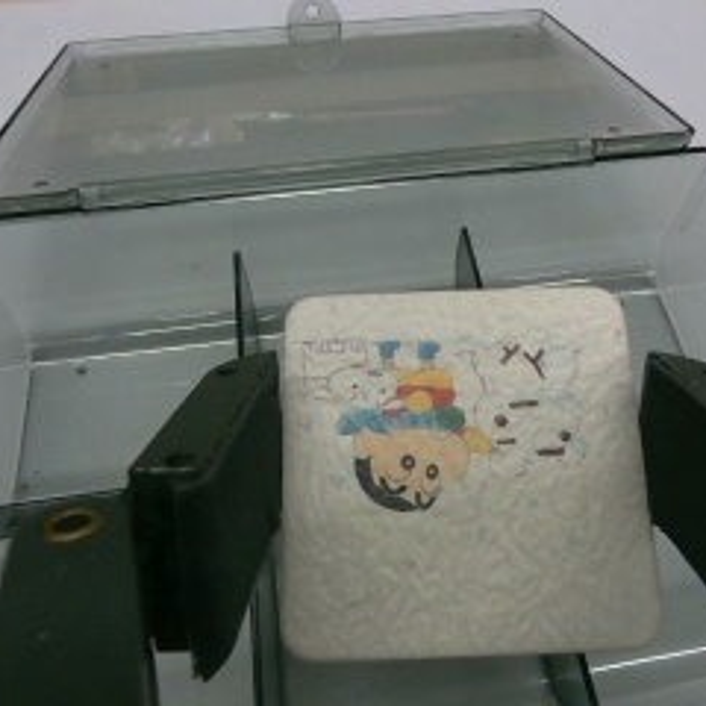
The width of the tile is 5.1 cm.
